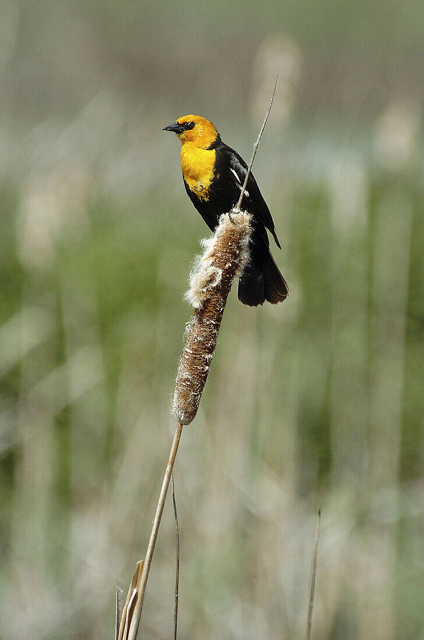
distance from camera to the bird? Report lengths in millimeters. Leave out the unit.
1019

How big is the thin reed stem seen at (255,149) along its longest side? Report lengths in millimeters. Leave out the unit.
134

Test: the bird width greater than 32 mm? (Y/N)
Y

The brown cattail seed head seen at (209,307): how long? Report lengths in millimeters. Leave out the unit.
202

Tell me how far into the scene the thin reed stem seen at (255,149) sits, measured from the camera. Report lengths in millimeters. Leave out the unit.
758

